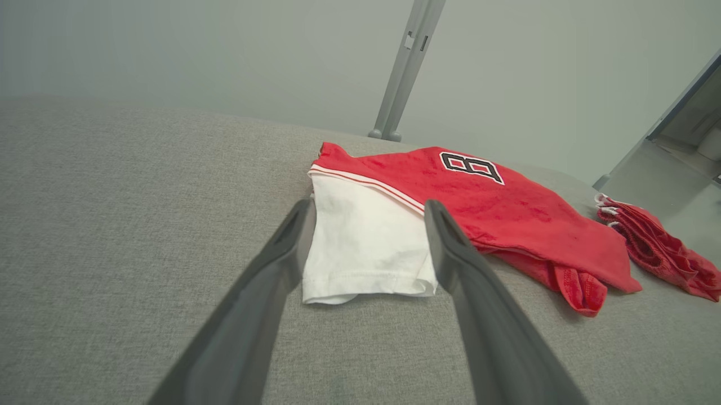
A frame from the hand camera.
[request] From this vantage point, how far off is point (399, 270)? (Unit: m)
[reply] About 0.218m
[request] Between point (644, 261) and point (471, 302), how far is it? (Unit: m)
[reply] About 0.464m
[request] Which would the camera see as farther away: point (471, 302) or point (523, 80)?
[reply] Point (523, 80)
[request] Report the point-to-point distance between point (58, 316) and point (514, 33). (Unit: m)
[reply] About 0.874m
